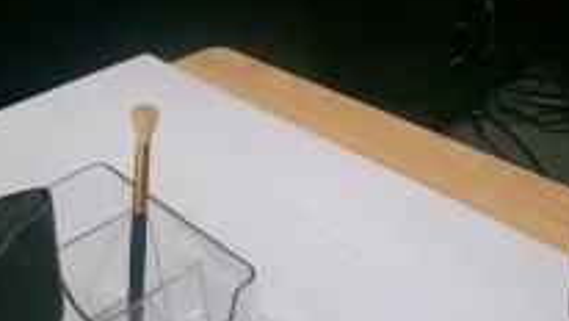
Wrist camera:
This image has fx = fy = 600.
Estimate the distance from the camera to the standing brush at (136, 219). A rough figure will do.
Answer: Around 29 cm.
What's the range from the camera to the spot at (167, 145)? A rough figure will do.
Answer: Around 53 cm.
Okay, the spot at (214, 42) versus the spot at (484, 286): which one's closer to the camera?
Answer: The spot at (484, 286).
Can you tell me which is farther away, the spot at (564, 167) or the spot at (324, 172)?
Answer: The spot at (564, 167).
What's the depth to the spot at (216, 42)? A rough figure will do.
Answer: Around 148 cm.
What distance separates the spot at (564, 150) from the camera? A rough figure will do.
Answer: Around 166 cm.
